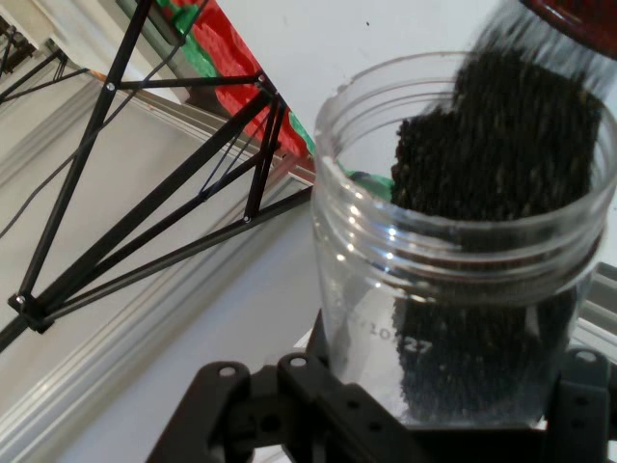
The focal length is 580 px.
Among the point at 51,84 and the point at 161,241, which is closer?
the point at 161,241

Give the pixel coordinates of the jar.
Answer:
(454, 242)

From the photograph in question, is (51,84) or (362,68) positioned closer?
(362,68)

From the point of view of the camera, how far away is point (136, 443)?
85.3 centimetres

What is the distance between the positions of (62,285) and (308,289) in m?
0.344

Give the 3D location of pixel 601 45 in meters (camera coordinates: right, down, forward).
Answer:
(0.092, -0.059, 0.186)

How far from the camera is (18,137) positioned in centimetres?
274.9

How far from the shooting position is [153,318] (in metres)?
0.988

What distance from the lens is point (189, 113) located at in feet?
4.985

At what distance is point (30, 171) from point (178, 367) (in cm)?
179.2

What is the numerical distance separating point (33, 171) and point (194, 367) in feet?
5.921

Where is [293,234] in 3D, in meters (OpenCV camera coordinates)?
(-0.027, 0.006, 1.003)

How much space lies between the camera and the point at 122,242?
1079mm

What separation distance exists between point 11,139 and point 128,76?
184.3cm

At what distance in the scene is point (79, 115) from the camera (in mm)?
2580

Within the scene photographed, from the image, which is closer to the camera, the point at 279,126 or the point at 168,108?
the point at 279,126

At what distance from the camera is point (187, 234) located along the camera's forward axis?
1106 mm

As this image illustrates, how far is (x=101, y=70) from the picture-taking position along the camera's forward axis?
1864 millimetres
